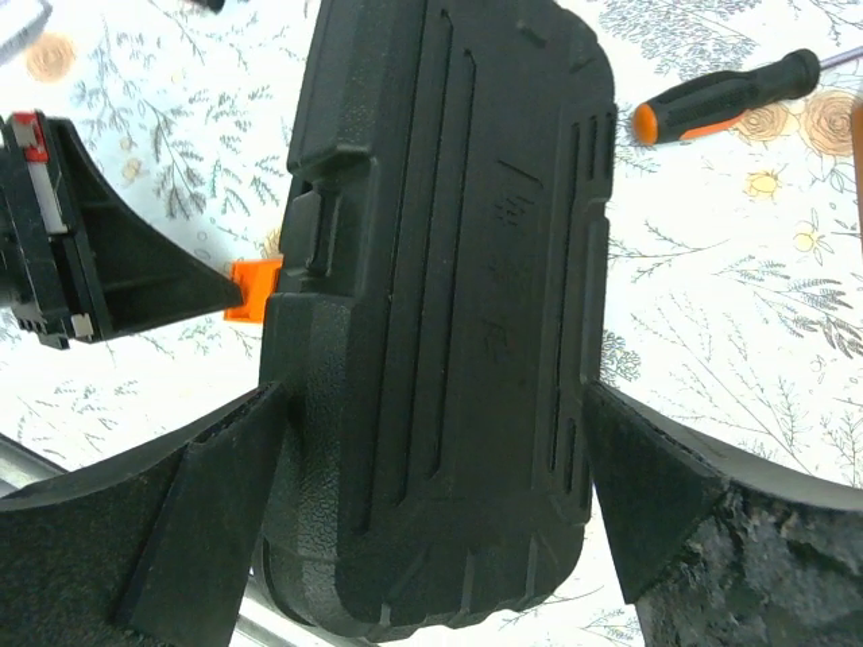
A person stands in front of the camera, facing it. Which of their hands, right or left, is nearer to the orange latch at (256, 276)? Right
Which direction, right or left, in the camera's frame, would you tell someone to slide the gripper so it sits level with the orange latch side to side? Left
